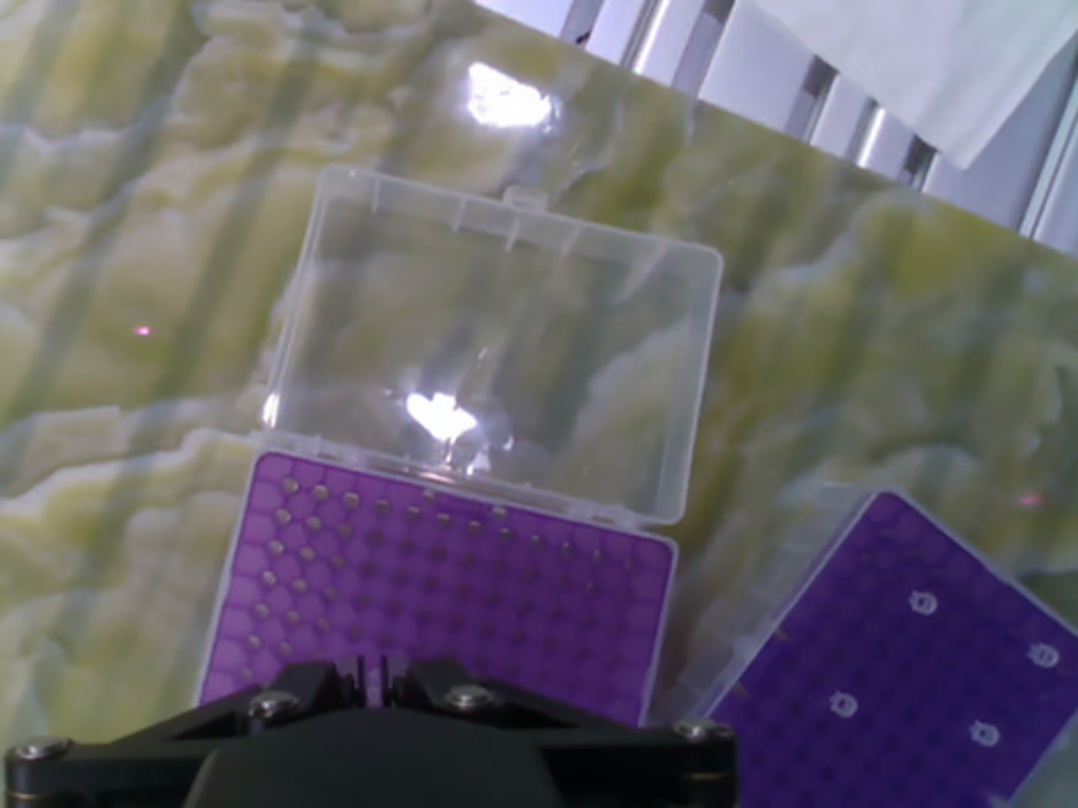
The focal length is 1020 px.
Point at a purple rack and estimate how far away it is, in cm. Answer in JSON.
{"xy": [386, 566], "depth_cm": 28.4}
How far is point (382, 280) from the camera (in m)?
0.331
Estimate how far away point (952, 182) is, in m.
0.336
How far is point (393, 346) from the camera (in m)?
0.331
